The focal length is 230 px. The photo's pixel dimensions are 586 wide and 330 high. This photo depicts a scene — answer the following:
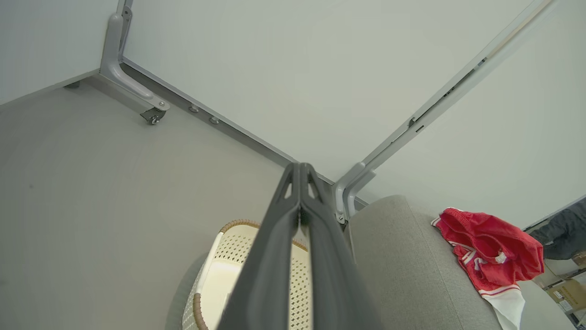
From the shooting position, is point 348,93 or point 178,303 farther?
point 348,93

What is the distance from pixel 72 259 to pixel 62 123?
0.36 metres

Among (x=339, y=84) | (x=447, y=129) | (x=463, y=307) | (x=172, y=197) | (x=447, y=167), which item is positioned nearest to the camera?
(x=463, y=307)

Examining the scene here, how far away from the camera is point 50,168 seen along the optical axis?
466 mm

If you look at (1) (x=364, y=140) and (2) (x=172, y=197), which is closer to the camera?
(2) (x=172, y=197)

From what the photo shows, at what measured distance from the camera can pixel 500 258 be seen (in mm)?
466

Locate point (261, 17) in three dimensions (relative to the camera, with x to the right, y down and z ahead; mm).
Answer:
(-94, -411, 648)

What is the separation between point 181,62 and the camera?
2.394ft

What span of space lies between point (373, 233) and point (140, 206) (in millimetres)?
636

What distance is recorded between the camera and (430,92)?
759mm

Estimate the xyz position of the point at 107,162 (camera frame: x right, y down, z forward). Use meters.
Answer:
(-0.471, 0.013, 0.552)

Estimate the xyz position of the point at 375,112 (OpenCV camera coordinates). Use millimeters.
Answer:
(297, -164, 808)

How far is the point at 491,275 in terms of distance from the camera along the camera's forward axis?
1.570 feet

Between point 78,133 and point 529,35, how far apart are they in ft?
4.35

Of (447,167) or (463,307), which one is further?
(447,167)

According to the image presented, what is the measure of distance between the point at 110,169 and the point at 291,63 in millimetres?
590

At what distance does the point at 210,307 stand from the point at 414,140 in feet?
2.81

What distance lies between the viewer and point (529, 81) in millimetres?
719

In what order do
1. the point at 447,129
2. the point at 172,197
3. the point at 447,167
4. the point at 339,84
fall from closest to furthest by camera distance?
the point at 172,197, the point at 339,84, the point at 447,129, the point at 447,167

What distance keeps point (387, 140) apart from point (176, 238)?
0.78 meters

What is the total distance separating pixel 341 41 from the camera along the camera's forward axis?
680mm

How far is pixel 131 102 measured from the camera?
691 millimetres

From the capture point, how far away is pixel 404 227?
61.0 centimetres
